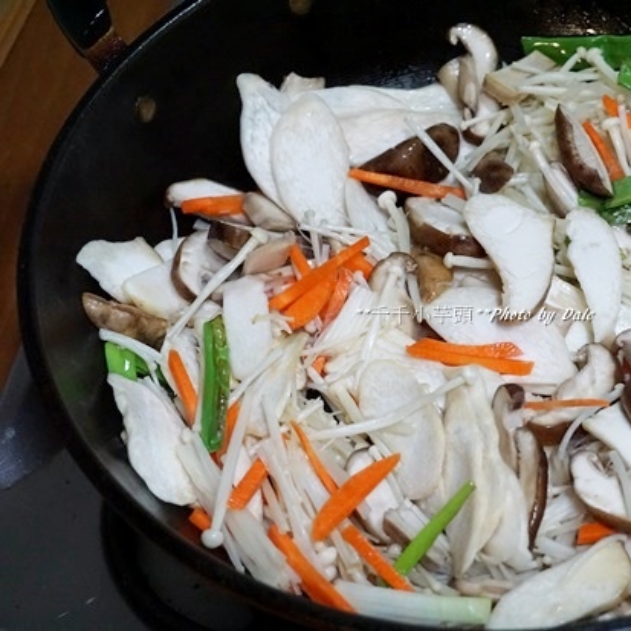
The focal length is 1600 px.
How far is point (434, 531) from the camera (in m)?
0.555
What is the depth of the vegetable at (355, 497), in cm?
56.7
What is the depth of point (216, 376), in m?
0.600
